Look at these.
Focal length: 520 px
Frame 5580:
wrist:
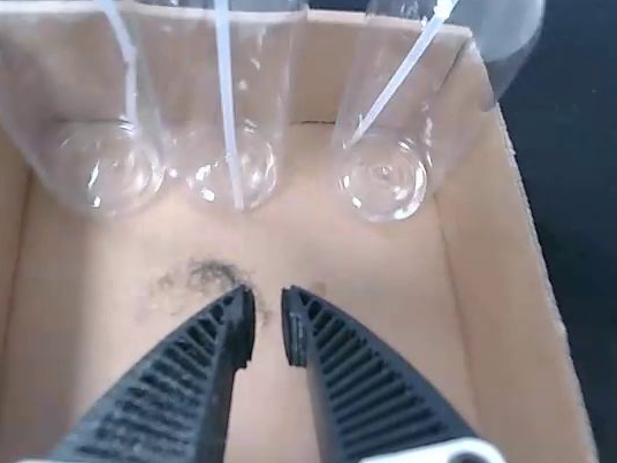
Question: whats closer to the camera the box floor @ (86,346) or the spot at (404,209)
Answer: box floor @ (86,346)

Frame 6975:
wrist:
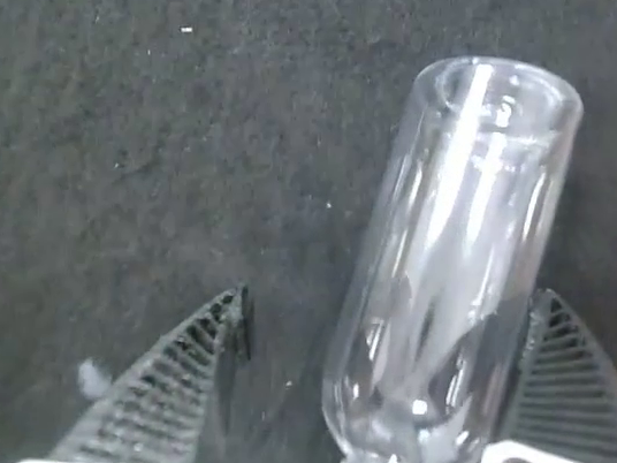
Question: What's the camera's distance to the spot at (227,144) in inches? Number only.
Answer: 5.8

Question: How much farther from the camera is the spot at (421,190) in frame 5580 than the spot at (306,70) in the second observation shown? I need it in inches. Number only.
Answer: 1.9

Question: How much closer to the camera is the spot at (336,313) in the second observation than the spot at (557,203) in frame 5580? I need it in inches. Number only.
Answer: 2.6

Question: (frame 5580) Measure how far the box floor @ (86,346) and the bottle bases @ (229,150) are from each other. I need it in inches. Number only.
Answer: 3.1

